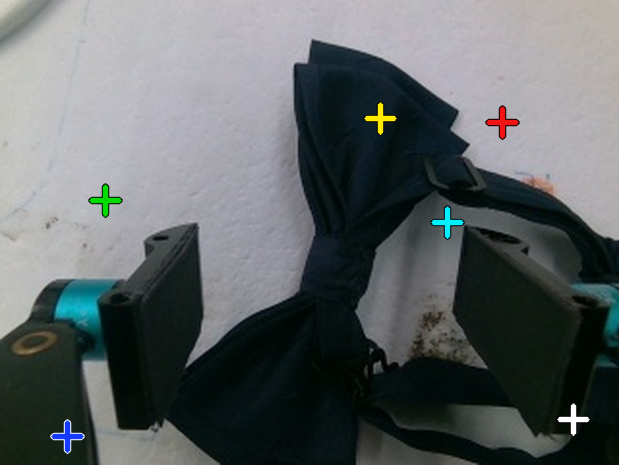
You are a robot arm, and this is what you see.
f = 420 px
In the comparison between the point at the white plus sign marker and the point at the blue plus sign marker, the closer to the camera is the point at the blue plus sign marker.
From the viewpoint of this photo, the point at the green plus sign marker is 0.132 m away.
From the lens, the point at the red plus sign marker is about 0.128 m away.
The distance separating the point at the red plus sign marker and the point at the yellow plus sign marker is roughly 0.042 m.
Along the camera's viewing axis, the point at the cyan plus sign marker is 0.125 m out.
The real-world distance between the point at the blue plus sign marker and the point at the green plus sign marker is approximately 0.100 m.
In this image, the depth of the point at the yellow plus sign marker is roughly 0.113 m.
